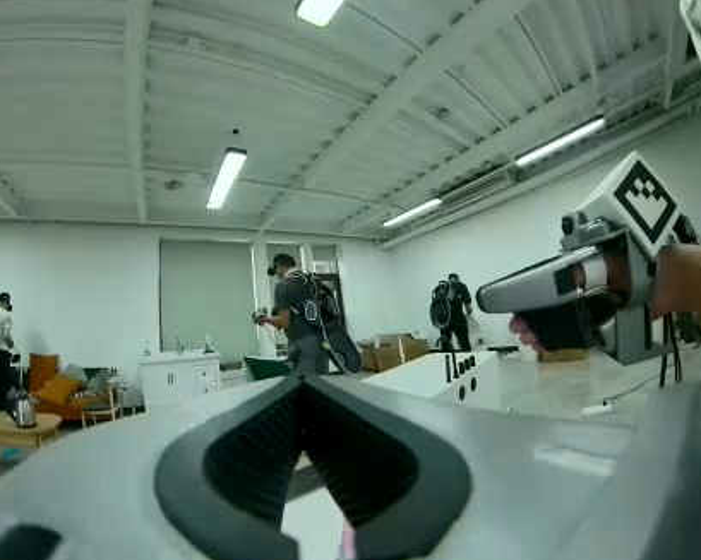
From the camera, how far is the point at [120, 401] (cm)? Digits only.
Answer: 191.7
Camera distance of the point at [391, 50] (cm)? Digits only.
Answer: 154.1
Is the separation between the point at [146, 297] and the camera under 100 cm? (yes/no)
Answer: no
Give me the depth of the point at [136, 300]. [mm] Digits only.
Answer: 2851
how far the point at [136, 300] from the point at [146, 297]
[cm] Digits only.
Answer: 15.7
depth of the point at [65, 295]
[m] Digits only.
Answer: 2.153
